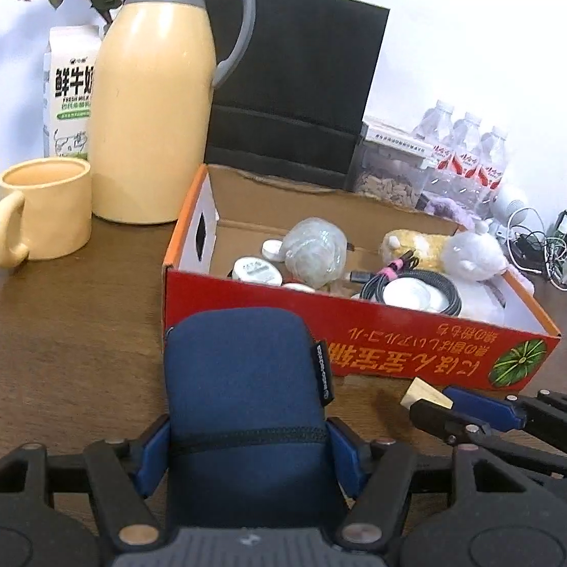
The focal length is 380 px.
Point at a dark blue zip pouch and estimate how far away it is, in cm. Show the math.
Position in the image: (247, 387)
Endpoints: (168, 419), (325, 417)
Apparent size = √((325 − 168)² + (419 − 417)²) = 157 px
Real size ≈ 5.9 cm
Distance = focal length × real size ÷ apparent size = 380 × 5.9 ÷ 157 = 14.3 cm
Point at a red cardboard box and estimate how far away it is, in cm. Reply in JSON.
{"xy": [361, 346], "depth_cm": 24.9}
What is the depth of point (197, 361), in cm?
15.0
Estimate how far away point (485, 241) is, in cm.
31.0
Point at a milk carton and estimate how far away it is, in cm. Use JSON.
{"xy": [68, 97], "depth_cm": 38.0}
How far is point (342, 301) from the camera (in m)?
0.222
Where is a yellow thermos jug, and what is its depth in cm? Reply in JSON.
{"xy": [152, 107], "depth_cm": 32.5}
